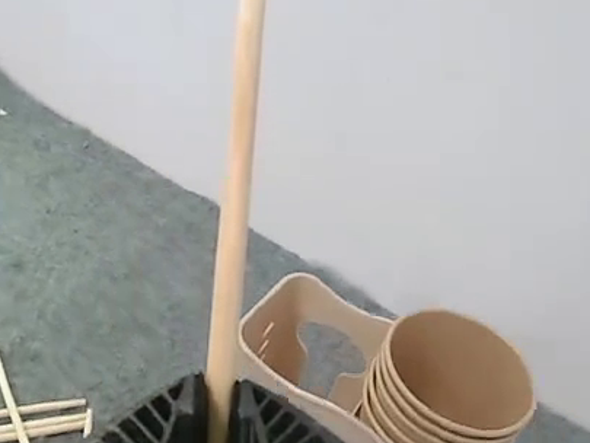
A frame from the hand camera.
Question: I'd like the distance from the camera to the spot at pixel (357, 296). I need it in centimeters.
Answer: 63.0 cm from the camera.

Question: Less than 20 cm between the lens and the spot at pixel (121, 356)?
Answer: no

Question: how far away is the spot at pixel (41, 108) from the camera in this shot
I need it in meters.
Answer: The spot at pixel (41, 108) sits about 0.729 m away.

